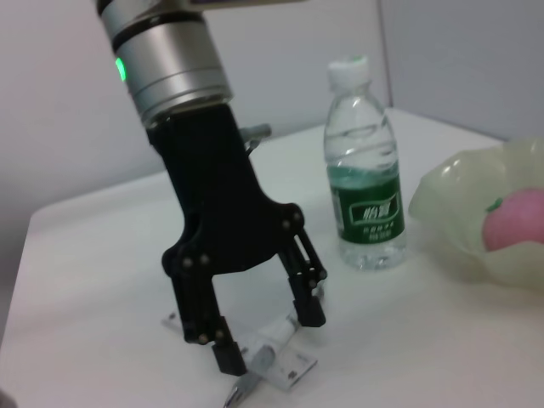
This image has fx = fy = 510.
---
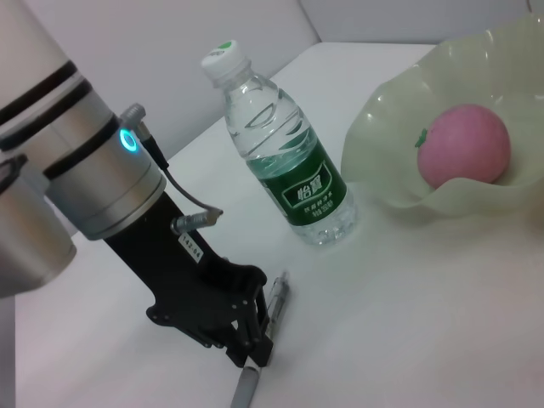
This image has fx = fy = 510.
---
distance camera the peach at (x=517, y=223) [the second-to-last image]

15.1 in

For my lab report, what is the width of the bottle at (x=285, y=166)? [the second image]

2.3 in

